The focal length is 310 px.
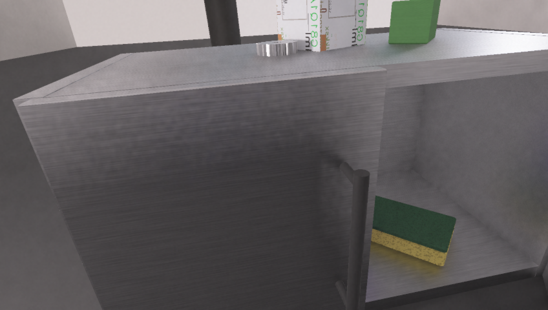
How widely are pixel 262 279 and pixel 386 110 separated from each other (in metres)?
0.382

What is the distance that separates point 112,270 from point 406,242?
1.087 ft

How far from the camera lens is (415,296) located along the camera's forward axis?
13.72 inches

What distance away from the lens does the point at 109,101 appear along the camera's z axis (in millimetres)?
191

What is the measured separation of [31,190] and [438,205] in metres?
0.789

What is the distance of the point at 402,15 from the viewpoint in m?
0.326

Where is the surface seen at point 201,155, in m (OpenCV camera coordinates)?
(-0.051, 0.000, 0.216)

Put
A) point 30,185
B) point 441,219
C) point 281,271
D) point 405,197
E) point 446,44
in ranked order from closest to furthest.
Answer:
1. point 281,271
2. point 446,44
3. point 441,219
4. point 405,197
5. point 30,185

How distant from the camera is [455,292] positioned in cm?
36.0

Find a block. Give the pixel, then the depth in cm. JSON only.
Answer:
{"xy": [413, 21], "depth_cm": 32.3}

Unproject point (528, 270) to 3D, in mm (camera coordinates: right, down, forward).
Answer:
(305, 138, 368)

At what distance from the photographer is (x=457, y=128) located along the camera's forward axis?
469mm

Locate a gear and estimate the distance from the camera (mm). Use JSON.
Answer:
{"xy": [277, 48], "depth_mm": 309}

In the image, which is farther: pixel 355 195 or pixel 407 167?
pixel 407 167

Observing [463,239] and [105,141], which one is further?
[463,239]

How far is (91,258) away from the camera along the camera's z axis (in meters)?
0.234

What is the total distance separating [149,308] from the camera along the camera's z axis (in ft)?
0.868

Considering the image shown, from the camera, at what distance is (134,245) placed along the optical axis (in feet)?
0.774

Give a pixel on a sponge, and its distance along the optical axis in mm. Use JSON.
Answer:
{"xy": [412, 230], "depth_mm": 397}
